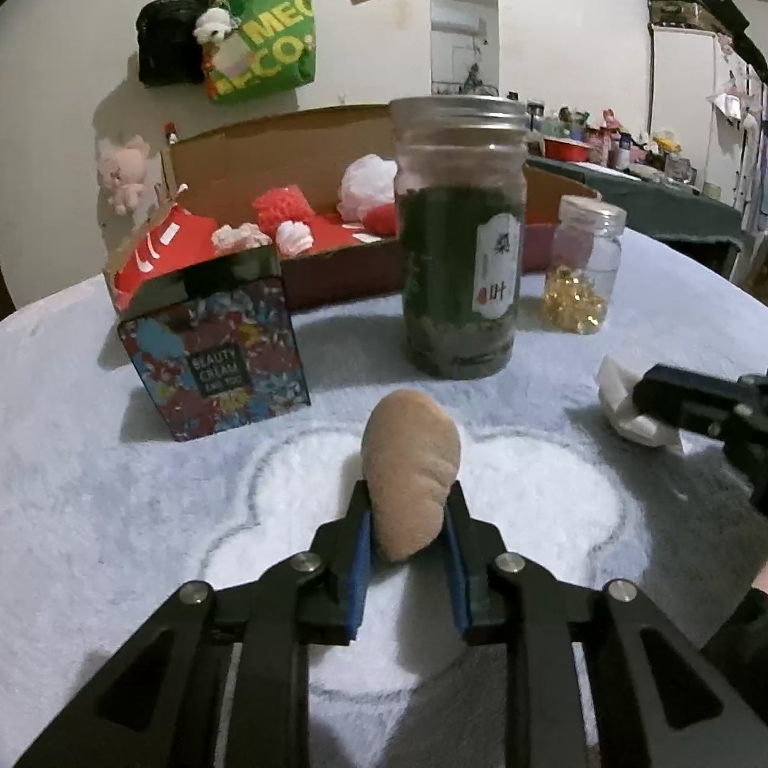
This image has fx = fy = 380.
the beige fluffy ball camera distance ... 108 mm
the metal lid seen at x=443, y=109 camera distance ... 103 mm
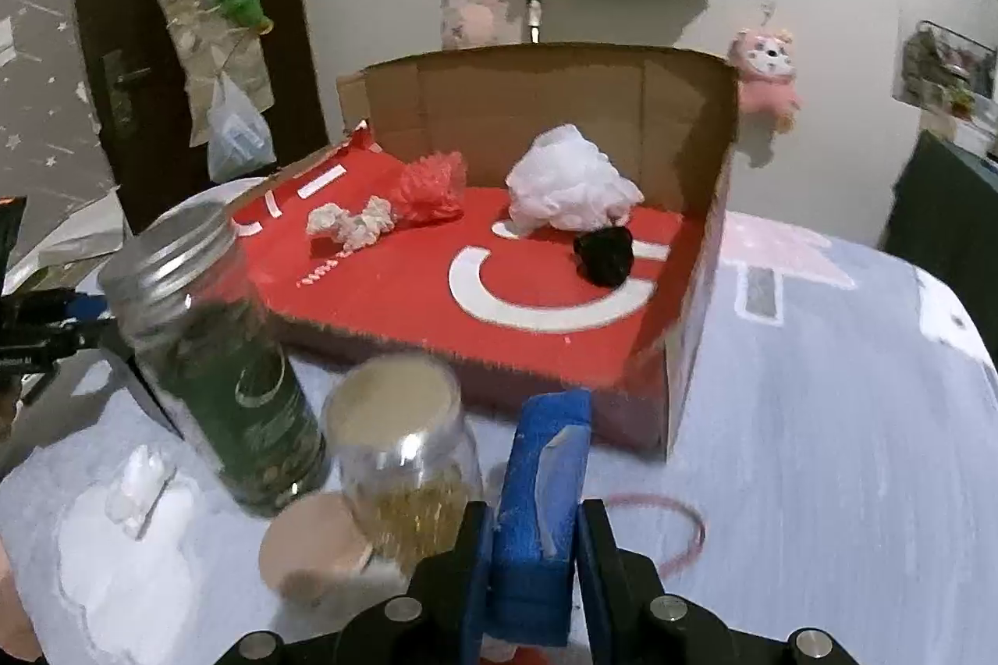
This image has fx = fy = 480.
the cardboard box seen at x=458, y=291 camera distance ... 295 mm
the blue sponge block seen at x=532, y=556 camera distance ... 105 mm
